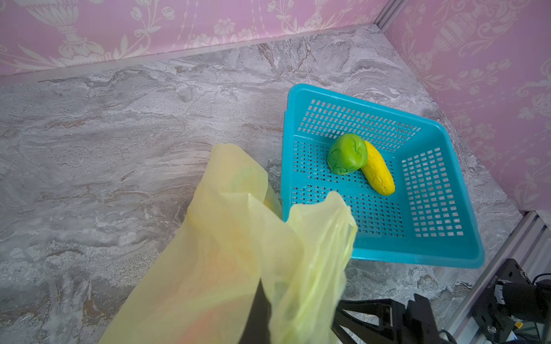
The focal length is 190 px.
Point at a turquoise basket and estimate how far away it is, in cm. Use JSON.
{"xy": [417, 226], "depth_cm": 41.3}
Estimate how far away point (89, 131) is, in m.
0.325
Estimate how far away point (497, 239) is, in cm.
48.3
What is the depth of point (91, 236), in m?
0.279
